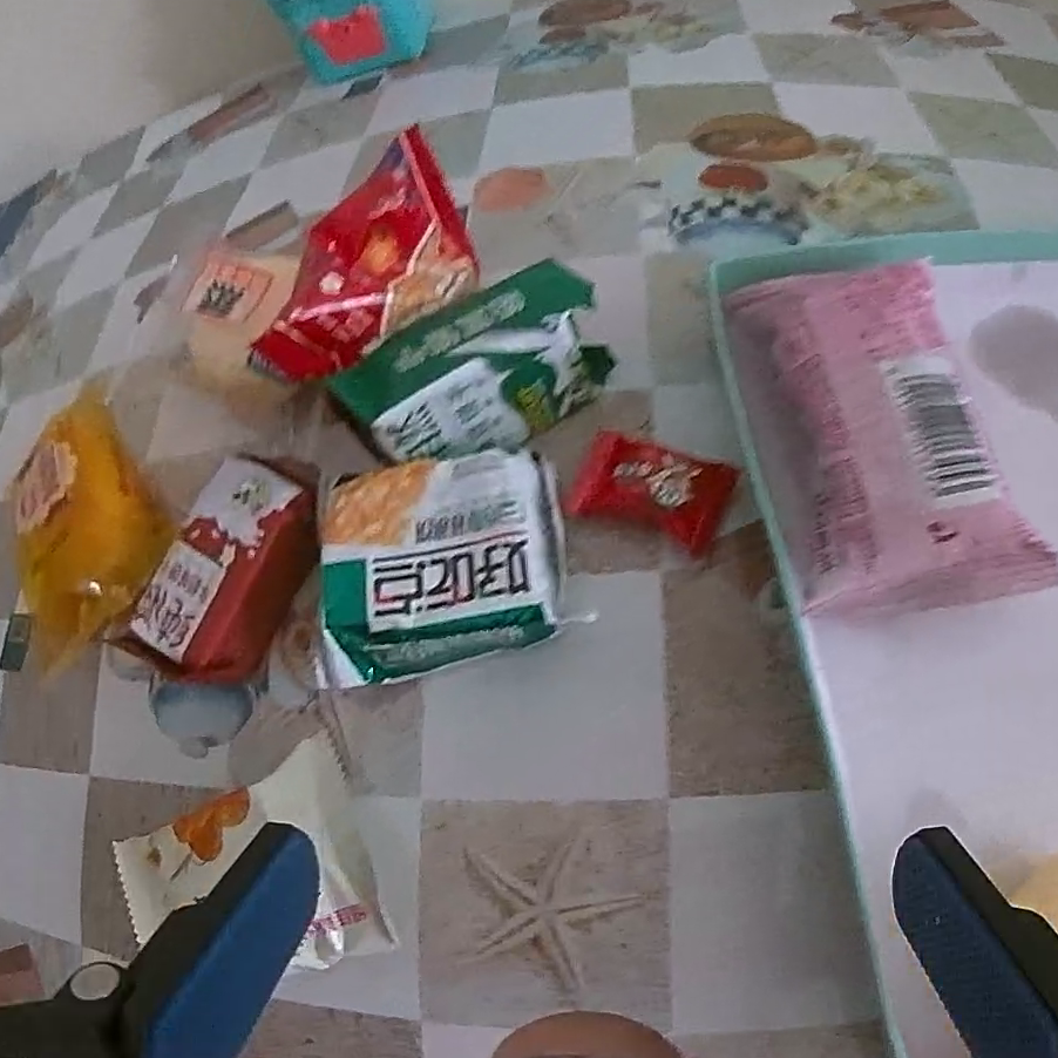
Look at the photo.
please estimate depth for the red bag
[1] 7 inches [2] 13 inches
1
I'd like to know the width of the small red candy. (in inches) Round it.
1 inch
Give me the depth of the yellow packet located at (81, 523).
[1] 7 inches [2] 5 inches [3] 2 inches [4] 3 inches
1
